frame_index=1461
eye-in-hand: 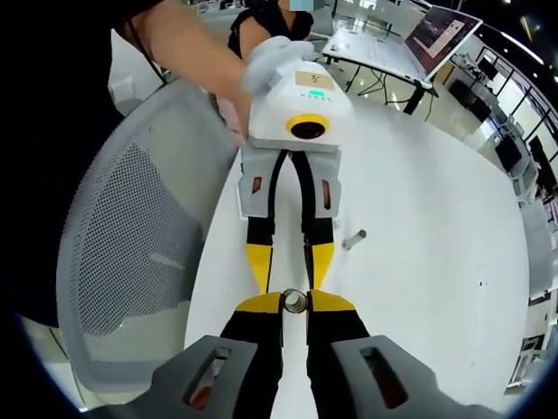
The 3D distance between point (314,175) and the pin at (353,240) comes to 0.120m.
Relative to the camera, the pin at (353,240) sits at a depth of 0.232m.
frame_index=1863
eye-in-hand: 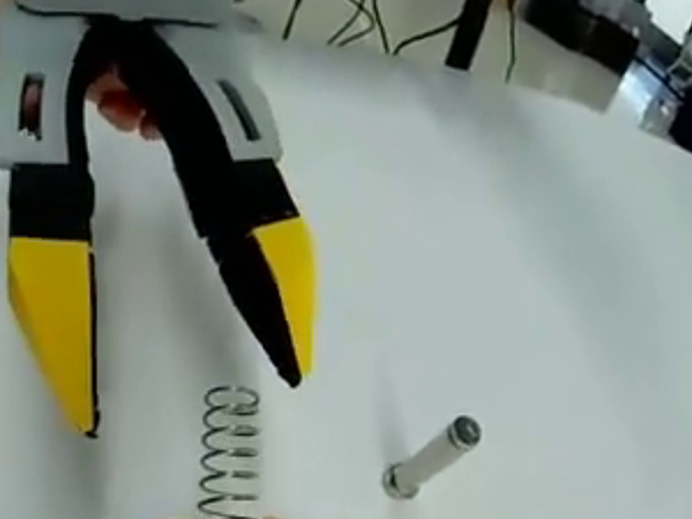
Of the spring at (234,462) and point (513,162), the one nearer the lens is the spring at (234,462).
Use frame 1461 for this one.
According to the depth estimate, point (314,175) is 0.159m from the camera.
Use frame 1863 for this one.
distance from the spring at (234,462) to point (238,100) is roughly 0.136m
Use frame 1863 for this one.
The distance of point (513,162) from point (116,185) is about 0.326m.
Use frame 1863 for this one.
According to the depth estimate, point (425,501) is 0.191m from the camera.
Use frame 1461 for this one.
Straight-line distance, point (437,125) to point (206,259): 2.714m.
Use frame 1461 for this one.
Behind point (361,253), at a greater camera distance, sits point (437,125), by 1.338m.
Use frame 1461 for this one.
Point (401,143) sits 0.374m from the camera.
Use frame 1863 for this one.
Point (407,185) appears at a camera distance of 0.340m.
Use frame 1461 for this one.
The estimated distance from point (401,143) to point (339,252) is 0.322m.
